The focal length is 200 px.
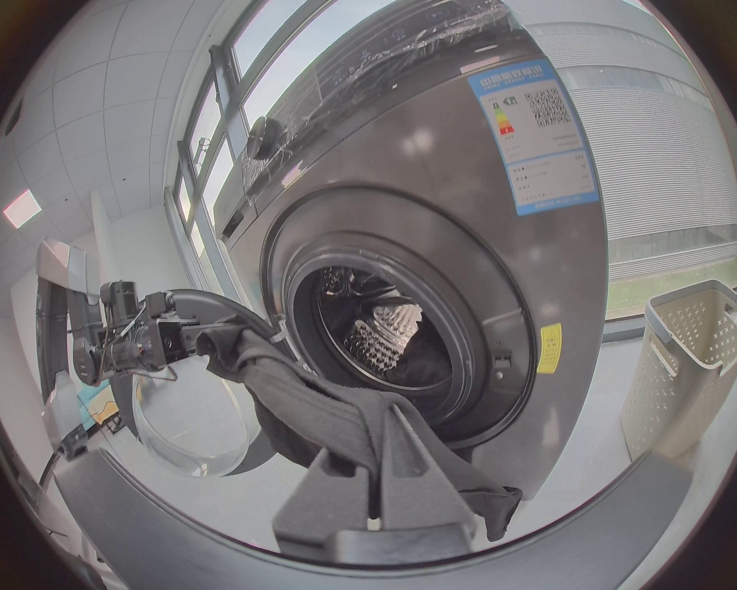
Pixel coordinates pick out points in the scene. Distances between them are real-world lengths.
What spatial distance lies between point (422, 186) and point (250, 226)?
283 mm

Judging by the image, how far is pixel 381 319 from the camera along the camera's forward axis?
2.102 feet

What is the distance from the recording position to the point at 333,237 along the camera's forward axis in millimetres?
223

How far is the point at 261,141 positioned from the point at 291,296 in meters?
0.231

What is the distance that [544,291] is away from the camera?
0.125 m

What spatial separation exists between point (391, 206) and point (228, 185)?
0.329 metres

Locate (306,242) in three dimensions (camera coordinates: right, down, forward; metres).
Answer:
(-0.082, -0.068, 0.250)

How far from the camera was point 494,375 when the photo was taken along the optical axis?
18.4 cm

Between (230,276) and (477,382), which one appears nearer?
(477,382)

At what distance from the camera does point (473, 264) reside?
15.3cm

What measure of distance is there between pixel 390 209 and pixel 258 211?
21.3cm

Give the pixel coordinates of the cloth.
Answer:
(308,408)

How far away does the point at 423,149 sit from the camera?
129 millimetres

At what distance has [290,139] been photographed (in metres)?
0.174

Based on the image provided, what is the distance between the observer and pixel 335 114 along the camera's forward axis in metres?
0.142

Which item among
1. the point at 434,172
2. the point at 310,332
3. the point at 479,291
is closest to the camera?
the point at 434,172

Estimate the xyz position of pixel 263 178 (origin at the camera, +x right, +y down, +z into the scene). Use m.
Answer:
(-0.139, -0.154, 0.222)
